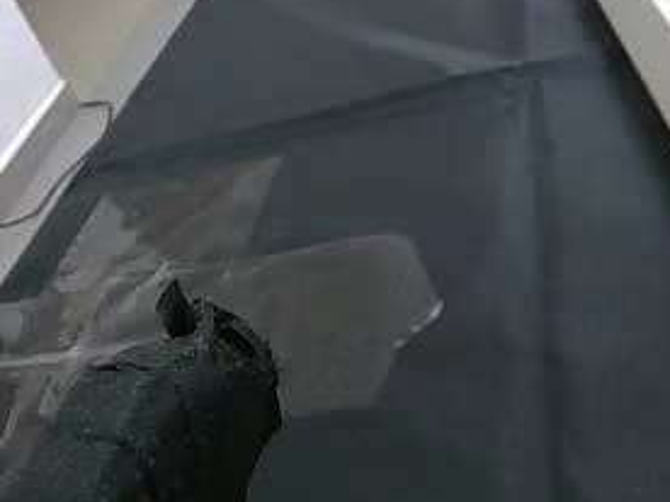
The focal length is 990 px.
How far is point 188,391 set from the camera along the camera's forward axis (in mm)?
87

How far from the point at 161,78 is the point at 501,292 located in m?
0.190

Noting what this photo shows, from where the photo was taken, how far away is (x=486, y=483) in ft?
0.531

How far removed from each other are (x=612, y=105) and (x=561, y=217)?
0.151 ft

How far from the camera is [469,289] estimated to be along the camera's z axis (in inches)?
7.99

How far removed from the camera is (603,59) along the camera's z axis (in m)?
0.262

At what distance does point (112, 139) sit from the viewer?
1.087ft

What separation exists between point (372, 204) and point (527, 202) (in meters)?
0.040

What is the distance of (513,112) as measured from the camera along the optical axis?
256mm

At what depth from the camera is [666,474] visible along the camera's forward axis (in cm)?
15.1

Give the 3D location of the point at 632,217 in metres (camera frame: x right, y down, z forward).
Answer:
(0.063, -0.007, 0.205)

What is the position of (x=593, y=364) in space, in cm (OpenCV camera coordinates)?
(4.7, 2.1, 17.5)

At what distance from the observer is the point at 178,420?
0.084 meters

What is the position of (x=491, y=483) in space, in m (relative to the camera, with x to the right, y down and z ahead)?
(0.026, 0.038, 0.162)

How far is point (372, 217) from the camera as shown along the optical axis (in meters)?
0.239
